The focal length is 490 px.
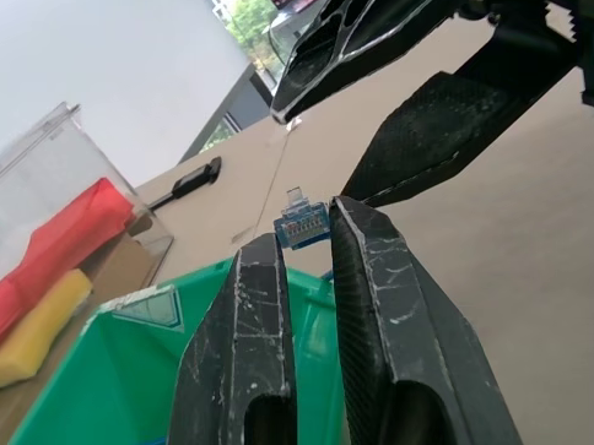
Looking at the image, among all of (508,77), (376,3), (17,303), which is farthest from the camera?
(17,303)

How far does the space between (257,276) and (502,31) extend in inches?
4.52

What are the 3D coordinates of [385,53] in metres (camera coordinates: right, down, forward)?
(0.019, -0.037, 0.107)

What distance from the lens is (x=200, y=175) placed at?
61.8cm

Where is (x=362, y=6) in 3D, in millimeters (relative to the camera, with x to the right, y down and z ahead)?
(14, -47, 106)

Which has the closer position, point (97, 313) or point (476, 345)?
point (476, 345)

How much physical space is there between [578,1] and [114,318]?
0.281m

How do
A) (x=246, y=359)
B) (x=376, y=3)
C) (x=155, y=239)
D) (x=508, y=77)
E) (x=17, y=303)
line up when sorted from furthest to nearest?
(x=155, y=239) > (x=17, y=303) > (x=508, y=77) > (x=376, y=3) > (x=246, y=359)

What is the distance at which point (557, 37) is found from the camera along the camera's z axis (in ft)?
0.452

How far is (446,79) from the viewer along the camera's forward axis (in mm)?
151

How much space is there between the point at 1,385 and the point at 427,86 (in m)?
0.386

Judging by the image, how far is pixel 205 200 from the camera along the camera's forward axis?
1.902ft

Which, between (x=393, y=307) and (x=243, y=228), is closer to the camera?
(x=393, y=307)

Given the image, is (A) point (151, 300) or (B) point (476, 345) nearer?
(B) point (476, 345)

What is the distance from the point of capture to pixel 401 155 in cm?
14.7

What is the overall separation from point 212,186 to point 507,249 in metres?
0.409

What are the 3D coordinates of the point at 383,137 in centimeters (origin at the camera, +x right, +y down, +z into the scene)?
(2.7, -2.7, 15.5)

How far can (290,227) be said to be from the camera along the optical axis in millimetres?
104

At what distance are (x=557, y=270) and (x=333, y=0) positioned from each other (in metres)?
0.171

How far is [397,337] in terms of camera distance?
2.44 inches

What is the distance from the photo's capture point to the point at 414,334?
0.205 feet

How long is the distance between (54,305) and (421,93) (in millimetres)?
374

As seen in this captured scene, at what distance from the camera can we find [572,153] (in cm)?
27.2
